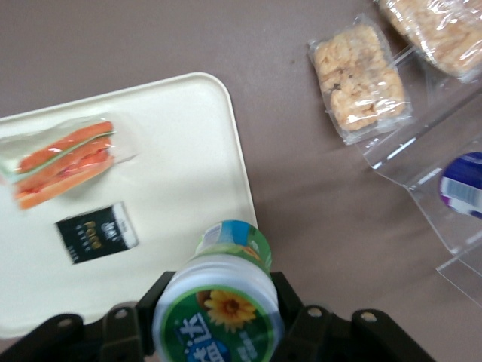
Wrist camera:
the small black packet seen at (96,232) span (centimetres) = 8
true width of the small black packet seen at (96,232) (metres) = 0.05
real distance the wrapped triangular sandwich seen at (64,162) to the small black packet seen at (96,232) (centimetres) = 9
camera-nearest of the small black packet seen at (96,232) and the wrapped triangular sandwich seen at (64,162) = wrapped triangular sandwich
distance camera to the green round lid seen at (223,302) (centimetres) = 12
